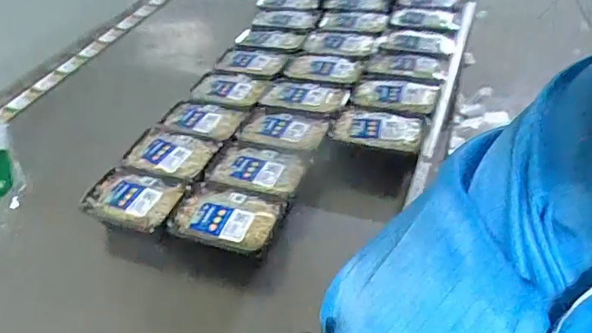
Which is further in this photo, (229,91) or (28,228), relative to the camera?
(229,91)

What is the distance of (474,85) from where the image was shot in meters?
2.29

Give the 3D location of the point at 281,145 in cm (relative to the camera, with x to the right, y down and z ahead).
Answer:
(-2.9, -4.1, 91.5)

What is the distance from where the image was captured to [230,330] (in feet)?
3.13

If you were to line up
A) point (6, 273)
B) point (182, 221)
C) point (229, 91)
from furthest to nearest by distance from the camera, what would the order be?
point (229, 91), point (6, 273), point (182, 221)

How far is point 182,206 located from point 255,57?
19.27 inches

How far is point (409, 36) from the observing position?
44.79 inches

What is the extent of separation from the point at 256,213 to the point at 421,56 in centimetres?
60.5

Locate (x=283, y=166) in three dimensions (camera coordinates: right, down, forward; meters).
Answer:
(-0.023, 0.001, 0.848)

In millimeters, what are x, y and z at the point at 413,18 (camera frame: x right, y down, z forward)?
(300, -378, 1176)

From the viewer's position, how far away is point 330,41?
3.870ft

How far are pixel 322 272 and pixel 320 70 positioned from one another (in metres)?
0.47

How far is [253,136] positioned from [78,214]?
36.0 centimetres

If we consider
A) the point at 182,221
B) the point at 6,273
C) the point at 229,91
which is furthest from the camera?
the point at 229,91

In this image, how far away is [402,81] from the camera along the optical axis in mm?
1022

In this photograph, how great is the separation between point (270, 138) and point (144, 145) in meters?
0.26

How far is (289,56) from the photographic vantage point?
112.3cm

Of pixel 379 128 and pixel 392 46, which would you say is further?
pixel 392 46

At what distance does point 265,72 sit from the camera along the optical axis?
110.5 centimetres

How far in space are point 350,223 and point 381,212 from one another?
0.06m

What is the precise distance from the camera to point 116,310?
90.6 cm

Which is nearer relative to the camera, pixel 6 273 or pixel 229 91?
pixel 6 273

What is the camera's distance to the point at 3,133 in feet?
3.37
